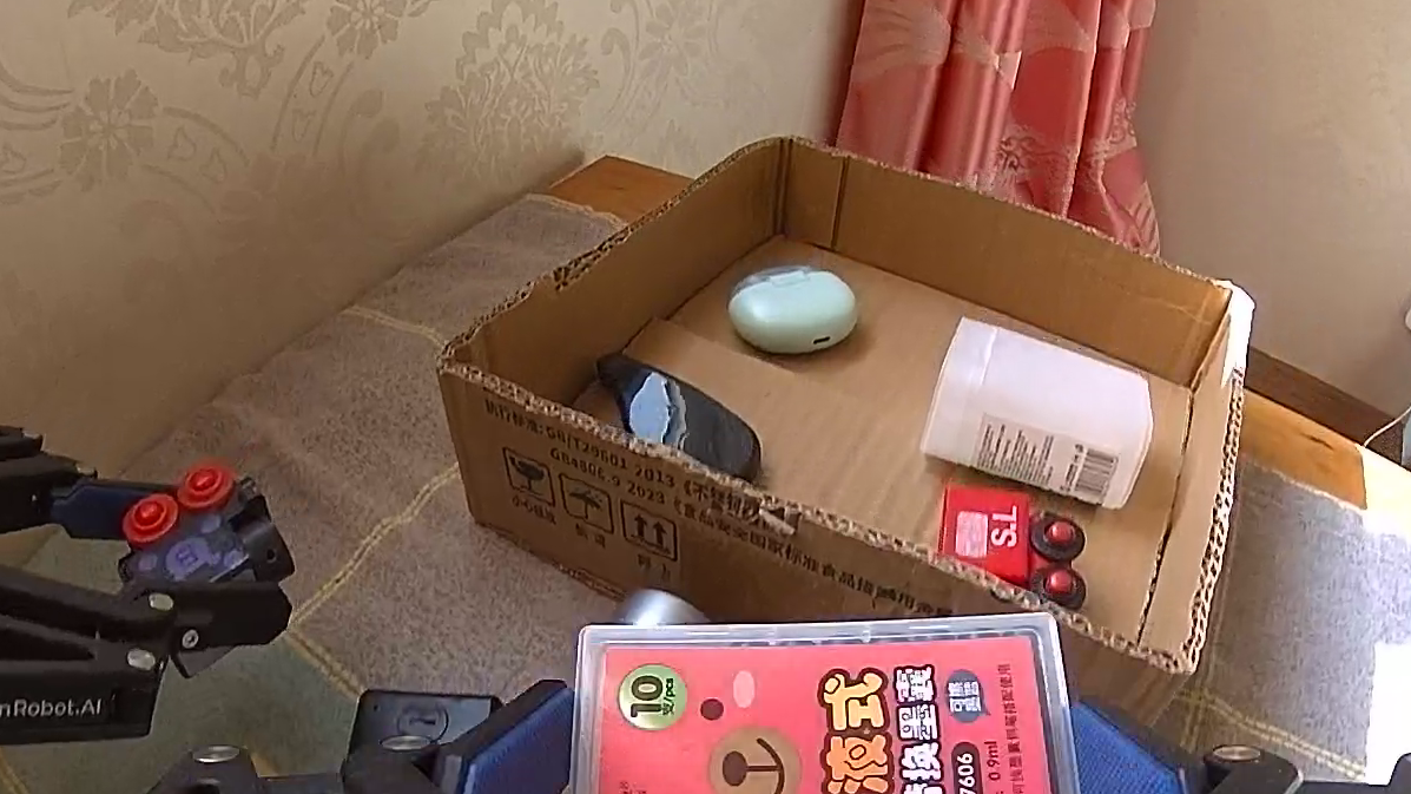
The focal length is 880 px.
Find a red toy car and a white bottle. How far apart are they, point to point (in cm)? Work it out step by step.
Red toy car: at (1007, 538), depth ≈ 28.6 cm
White bottle: at (1036, 414), depth ≈ 31.6 cm
Offset in the image plane ≈ 4.7 cm
Depth offset = 31.6 - 28.6 = 3.0 cm
Straight-line distance = √(offset in the image plane² + depth offset²) = √(4.7² + 3.0²) = 5.6 cm
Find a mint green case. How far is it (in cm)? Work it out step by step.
Position in the image: (793, 312)
Opposite edges: (729, 317), (855, 303)
Size in pixels = √((855 - 729)² + (317 - 303)²) = 127 px
True size ≈ 5.7 cm
Depth = focal length · true size / size in pixels = 880 · 5.7 / 127 = 39.5 cm
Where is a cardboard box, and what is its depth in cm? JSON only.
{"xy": [618, 500], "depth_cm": 26.8}
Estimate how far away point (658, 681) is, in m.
0.14
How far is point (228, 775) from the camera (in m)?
0.07
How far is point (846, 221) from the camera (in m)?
0.45
